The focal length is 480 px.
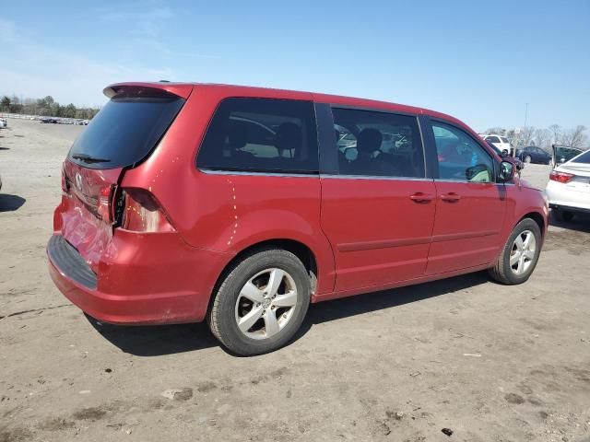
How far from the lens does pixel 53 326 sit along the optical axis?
12.2 feet

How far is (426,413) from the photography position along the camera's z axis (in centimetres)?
282

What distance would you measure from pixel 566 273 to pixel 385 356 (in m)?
3.88

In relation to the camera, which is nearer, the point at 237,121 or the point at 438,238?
the point at 237,121

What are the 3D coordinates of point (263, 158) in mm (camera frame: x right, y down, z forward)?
(-216, -423, 3283)

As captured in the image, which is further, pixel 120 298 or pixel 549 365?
pixel 549 365

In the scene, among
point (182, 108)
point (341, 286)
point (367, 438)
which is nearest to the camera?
point (367, 438)

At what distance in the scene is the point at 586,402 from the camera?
10.0 ft

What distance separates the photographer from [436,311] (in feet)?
14.8

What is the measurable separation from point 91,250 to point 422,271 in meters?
2.76

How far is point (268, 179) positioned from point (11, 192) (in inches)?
332

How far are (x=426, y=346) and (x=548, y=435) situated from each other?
3.69 feet

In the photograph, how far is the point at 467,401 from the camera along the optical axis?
9.77 feet

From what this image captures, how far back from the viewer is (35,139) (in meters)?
30.2

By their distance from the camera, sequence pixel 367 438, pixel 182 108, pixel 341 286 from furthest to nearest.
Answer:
pixel 341 286 → pixel 182 108 → pixel 367 438

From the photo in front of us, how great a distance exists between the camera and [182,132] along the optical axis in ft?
9.74

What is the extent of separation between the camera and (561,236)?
8672 mm

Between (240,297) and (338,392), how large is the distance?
0.88 m

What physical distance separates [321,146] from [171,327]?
1.84m

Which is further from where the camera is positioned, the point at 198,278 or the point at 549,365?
the point at 549,365

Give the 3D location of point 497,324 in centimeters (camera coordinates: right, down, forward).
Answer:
(180, 92, 429)

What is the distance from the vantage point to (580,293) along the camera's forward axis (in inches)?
211

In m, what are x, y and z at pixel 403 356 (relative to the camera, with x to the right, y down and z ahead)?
(0.79, 1.00, 3.54)
